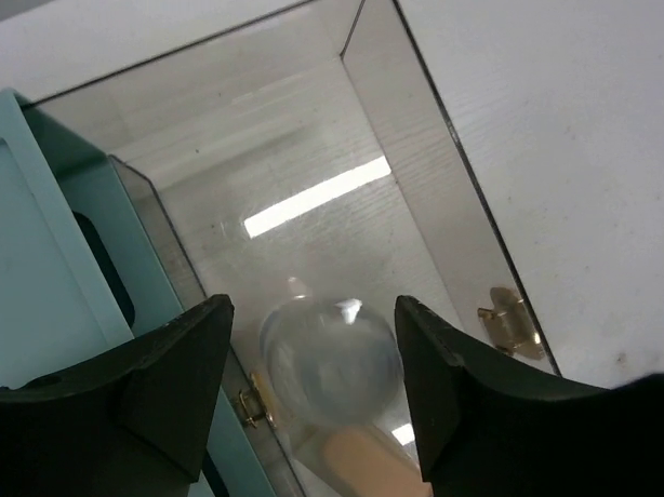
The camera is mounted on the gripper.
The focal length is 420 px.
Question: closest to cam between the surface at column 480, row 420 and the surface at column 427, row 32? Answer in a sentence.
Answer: Out of the surface at column 480, row 420 and the surface at column 427, row 32, closest to the camera is the surface at column 480, row 420.

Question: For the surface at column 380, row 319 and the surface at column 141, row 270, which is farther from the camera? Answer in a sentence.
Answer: Of the surface at column 380, row 319 and the surface at column 141, row 270, the more remote from the camera is the surface at column 380, row 319.

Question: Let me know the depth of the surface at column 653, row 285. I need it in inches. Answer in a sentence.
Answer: Relative to the camera, the surface at column 653, row 285 sits at a depth of 13.5 in.

